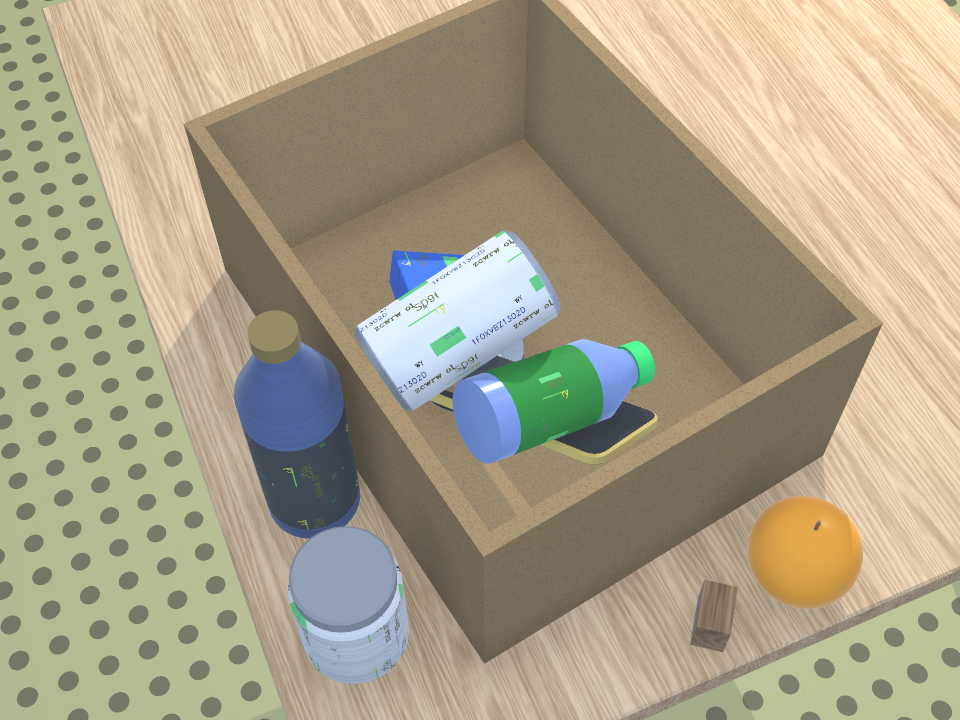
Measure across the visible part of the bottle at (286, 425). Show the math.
True size ≈ 6.5 cm
Opposite edges: (246, 438), (344, 407)
Apparent size = √((344 − 246)² + (438 − 407)²) = 103 px
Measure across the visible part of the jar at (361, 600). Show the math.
True size ≈ 6.8 cm
Opposite edges: (296, 622), (402, 587)
Apparent size = √((402 − 296)² + (622 − 587)²) = 112 px
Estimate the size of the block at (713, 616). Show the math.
True size ≈ 4.5 cm
Opposite edges: (708, 648), (719, 583)
Apparent size = √((719 − 708)² + (648 − 583)²) = 66 px
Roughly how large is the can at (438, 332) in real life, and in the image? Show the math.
True size ≈ 12.1 cm
Opposite edges: (378, 372), (540, 266)
Apparent size = √((540 − 378)² + (372 − 266)²) = 194 px
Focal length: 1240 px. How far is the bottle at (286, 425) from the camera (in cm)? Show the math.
Distance from the camera = focal length × true size ÷ apparent size = 1240 × 6.5 ÷ 103 = 78.3 cm
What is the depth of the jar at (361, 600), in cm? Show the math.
Distance from the camera = focal length × true size ÷ apparent size = 1240 × 6.8 ÷ 112 = 75.3 cm
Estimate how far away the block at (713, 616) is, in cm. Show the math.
Distance from the camera = focal length × true size ÷ apparent size = 1240 × 4.5 ÷ 66 = 84.5 cm
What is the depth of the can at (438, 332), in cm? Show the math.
Distance from the camera = focal length × true size ÷ apparent size = 1240 × 12.1 ÷ 194 = 77.3 cm
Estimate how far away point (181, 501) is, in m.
1.76
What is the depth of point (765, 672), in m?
1.62
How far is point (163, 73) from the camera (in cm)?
116.1
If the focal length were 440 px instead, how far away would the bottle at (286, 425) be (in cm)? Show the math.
Distance from the camera = focal length × true size ÷ apparent size = 440 × 6.5 ÷ 103 = 27.8 cm
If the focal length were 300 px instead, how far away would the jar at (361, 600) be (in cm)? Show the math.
Distance from the camera = focal length × true size ÷ apparent size = 300 × 6.8 ÷ 112 = 18.2 cm
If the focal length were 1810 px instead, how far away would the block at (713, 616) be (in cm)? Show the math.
Distance from the camera = focal length × true size ÷ apparent size = 1810 × 4.5 ÷ 66 = 123.4 cm
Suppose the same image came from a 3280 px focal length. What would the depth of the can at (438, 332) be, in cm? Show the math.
Distance from the camera = focal length × true size ÷ apparent size = 3280 × 12.1 ÷ 194 = 204.6 cm
